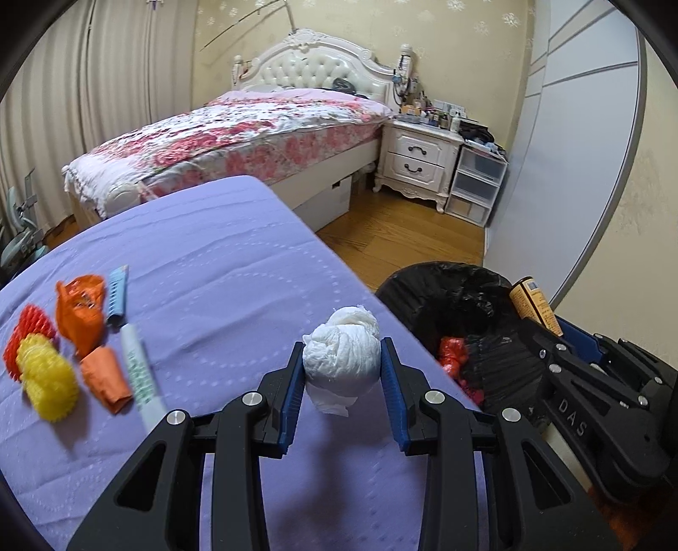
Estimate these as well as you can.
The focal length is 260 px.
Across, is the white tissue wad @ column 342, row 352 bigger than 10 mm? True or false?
true
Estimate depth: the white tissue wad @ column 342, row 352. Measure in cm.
9.8
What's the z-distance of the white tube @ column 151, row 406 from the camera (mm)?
109
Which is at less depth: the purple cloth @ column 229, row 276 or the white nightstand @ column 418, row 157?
purple cloth
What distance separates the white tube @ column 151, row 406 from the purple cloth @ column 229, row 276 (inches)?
4.9
